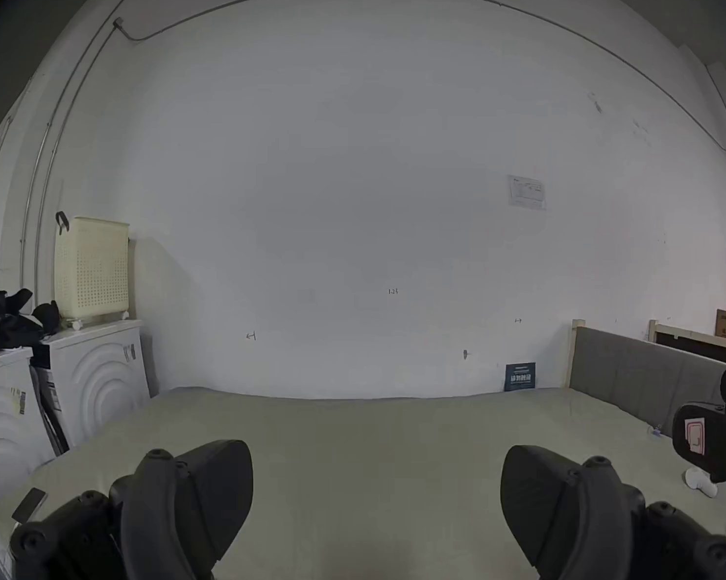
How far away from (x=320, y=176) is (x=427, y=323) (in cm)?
82.1

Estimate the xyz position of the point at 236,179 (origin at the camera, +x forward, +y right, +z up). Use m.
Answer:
(1.211, -0.613, 0.546)

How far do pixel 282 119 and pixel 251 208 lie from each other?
49.0cm

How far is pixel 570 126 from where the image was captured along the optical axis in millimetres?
1157

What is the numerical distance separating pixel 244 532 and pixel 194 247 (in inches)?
48.63

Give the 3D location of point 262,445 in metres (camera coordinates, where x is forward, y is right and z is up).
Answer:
(0.725, -0.317, -0.466)

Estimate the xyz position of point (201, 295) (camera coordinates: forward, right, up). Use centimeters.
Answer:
(121.2, -78.5, -1.0)

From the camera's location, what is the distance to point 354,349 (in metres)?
1.191

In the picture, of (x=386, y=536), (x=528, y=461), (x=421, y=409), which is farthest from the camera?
(x=421, y=409)

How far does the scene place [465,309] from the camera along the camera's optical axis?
46.85 inches

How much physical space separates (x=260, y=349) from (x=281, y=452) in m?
0.589

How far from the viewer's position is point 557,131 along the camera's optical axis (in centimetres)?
116.3

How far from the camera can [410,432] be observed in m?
0.830

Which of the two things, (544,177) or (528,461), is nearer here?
(528,461)

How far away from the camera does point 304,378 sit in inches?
46.91

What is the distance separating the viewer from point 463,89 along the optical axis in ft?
3.878

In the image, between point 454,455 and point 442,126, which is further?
point 442,126

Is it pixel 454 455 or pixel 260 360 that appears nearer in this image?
pixel 454 455

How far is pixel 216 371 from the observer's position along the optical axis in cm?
120.4

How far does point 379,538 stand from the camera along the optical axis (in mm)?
388

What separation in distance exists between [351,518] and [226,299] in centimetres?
107.0

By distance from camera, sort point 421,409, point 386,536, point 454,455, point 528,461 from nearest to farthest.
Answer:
1. point 528,461
2. point 386,536
3. point 454,455
4. point 421,409

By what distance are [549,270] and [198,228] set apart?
1.741 m
